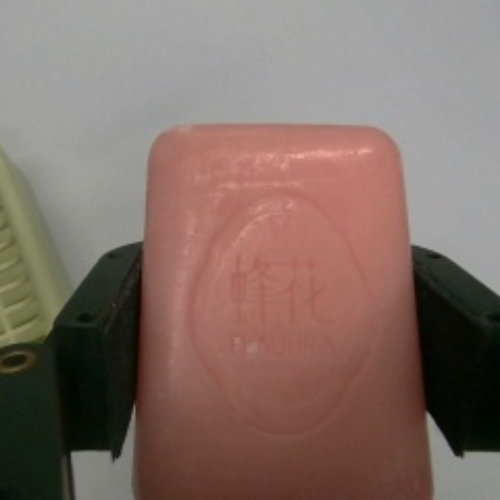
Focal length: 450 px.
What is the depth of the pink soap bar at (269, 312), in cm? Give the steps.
Actual size ~ 4.9 cm
Opposite edges: (142, 312), (415, 312)
Size in pixels = 415 - 142 = 273 px
Depth = focal length * actual size / size in pixels = 450 * 4.9 / 273 = 8.1 cm
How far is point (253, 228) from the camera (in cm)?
8.0
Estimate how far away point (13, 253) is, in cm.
18.7
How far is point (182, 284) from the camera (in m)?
0.079
